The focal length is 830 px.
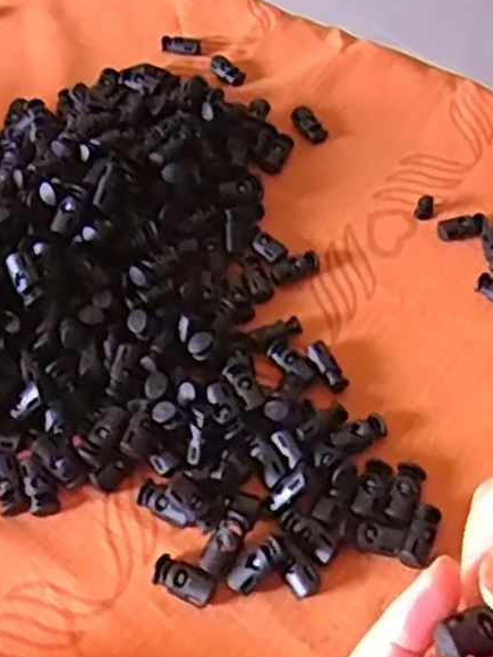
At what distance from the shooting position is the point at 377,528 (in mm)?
374

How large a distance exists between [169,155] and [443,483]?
22.4cm

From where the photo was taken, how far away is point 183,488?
37.5 centimetres

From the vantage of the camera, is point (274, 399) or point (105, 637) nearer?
point (105, 637)

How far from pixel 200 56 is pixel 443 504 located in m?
0.34

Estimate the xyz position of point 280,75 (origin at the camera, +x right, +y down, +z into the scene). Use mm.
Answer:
(23, -170, 544)

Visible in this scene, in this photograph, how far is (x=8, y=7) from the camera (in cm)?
59.1

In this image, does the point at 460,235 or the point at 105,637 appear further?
the point at 460,235

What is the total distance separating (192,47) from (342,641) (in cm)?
39.0

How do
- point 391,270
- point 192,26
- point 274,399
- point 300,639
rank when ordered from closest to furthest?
point 300,639 < point 274,399 < point 391,270 < point 192,26

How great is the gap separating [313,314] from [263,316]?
0.03 m

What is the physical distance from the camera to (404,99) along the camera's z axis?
1.757ft

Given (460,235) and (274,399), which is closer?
(274,399)

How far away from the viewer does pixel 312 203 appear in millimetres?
488

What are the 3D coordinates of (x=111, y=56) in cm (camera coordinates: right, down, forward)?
(-9.4, -18.9, 56.0)

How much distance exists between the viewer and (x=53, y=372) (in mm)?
408

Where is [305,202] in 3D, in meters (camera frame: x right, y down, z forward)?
(0.035, -0.075, 0.488)

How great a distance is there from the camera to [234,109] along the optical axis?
0.49m

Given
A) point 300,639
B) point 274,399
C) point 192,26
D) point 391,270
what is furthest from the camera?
point 192,26

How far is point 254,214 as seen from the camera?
47.3 centimetres

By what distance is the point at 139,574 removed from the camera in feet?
1.23

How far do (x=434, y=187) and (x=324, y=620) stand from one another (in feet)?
0.85

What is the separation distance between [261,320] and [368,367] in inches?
2.40
